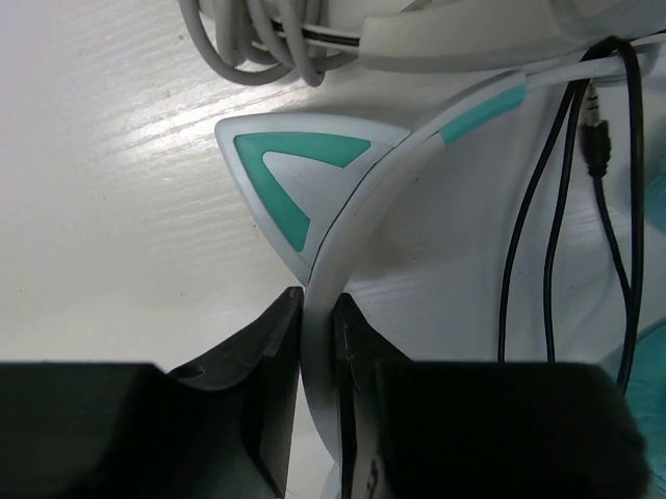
> camera to the white headband seen at (x=354, y=208) distance pls
Measure in millimetres. Use a full sentence.
The white headband seen at (x=354, y=208) has a depth from the camera of 114mm.
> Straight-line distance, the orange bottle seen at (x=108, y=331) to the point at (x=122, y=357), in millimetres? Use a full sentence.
I don't see any orange bottle in this image.
> Of the point at (x=359, y=115) and the point at (x=590, y=68), which is a longer way from the camera? Use a full sentence.
Of the point at (x=359, y=115) and the point at (x=590, y=68), the one with the larger depth is the point at (x=359, y=115).
> In the actual world, the point at (x=581, y=317) is how far from the point at (x=386, y=42), in millimetres? Use a full sentence.
The distance from the point at (x=581, y=317) to the point at (x=386, y=42) is 144mm.
